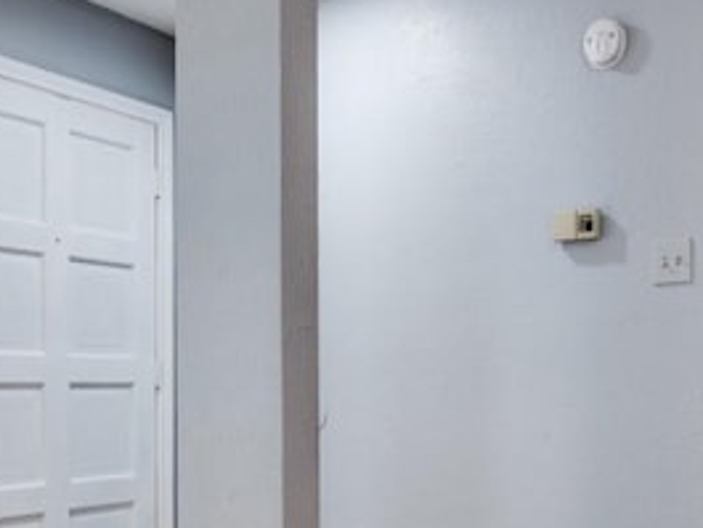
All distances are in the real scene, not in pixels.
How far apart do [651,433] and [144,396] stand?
2105mm

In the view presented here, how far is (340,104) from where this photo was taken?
3293 millimetres

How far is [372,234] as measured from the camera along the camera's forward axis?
3.12 meters

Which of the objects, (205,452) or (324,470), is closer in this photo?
(205,452)

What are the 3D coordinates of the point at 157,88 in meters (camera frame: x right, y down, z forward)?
(-0.75, -0.68, 3.93)

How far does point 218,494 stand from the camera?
1851 mm

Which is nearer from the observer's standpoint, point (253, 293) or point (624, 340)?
point (253, 293)

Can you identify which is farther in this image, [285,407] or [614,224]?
[614,224]

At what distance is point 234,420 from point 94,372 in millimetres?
1813

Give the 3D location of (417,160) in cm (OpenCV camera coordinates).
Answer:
(24, -34, 304)

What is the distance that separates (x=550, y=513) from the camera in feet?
8.38

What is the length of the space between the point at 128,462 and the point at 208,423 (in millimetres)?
1842

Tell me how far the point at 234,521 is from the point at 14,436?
1.70 meters

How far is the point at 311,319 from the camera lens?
1.84m

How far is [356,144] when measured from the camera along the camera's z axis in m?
3.22

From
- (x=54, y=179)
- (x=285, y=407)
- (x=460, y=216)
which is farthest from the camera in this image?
(x=54, y=179)

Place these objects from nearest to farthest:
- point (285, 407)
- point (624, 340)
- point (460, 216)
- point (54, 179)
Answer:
point (285, 407) → point (624, 340) → point (460, 216) → point (54, 179)

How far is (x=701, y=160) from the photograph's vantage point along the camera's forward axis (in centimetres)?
238

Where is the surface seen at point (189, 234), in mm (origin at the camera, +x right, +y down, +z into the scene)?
(-327, -51, 1978)

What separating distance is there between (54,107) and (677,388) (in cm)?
246

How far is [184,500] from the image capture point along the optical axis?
74.8 inches

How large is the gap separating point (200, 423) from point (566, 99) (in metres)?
1.49

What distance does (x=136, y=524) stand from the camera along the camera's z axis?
11.7 feet
